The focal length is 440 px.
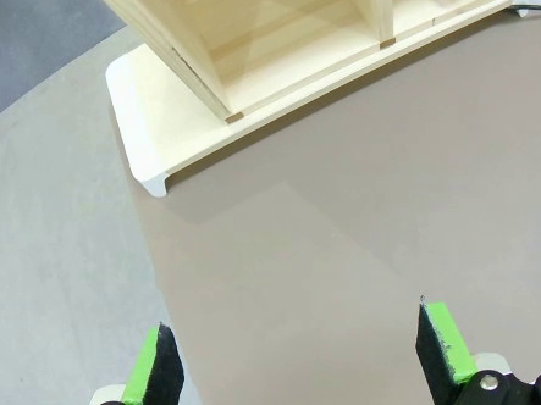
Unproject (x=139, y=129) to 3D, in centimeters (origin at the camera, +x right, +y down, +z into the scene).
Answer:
(-16.0, -8.9, 52.2)

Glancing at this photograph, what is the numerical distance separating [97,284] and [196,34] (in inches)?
46.51

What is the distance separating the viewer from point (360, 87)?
1.714 feet

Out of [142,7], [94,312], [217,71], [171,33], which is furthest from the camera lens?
[94,312]

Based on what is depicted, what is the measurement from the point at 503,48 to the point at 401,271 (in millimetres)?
311

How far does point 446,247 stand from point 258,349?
0.785 ft

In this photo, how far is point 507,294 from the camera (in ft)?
1.408

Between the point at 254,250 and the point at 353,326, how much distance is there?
143 millimetres

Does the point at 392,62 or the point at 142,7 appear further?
the point at 392,62

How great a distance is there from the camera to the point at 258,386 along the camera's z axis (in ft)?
1.563

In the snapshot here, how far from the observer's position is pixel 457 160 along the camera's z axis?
47.4 centimetres

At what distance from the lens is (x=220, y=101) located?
1.443ft

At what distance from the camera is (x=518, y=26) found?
485mm

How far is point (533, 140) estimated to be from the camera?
455 millimetres

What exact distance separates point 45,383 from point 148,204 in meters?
1.267

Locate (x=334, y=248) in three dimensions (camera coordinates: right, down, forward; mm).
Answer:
(71, 51, 490)

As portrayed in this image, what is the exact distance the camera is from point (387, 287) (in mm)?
466

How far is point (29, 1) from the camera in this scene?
6.334 feet

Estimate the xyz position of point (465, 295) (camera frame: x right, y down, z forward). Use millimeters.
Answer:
(212, 101, 442)

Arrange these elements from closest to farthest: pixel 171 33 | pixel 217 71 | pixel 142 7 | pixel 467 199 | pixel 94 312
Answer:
pixel 142 7 < pixel 171 33 < pixel 467 199 < pixel 217 71 < pixel 94 312

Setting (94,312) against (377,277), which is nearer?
(377,277)

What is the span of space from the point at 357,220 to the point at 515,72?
10.83 inches

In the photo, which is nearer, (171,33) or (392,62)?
(171,33)
